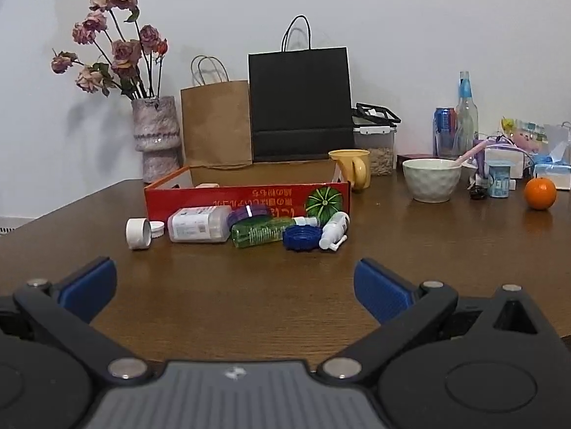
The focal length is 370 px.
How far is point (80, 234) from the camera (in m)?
0.60
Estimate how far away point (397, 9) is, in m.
0.87
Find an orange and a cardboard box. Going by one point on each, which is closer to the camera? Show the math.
Orange: at (539, 191), depth ~ 46.8 cm
Cardboard box: at (163, 200), depth ~ 58.5 cm
Depths: 46.8 < 58.5
Closer: orange
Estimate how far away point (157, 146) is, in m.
0.98
